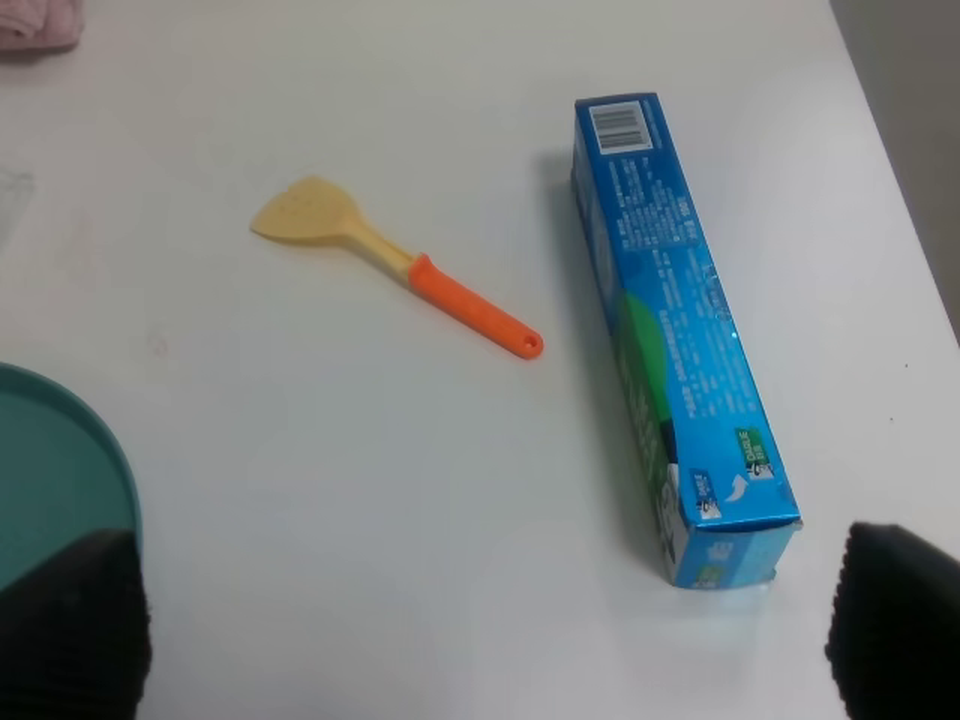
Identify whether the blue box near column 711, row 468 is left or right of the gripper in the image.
right
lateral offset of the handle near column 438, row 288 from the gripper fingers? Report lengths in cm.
left: 1.4 cm
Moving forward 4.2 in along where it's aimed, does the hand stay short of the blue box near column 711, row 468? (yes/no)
yes
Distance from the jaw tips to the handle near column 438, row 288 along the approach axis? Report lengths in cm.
33.1 cm
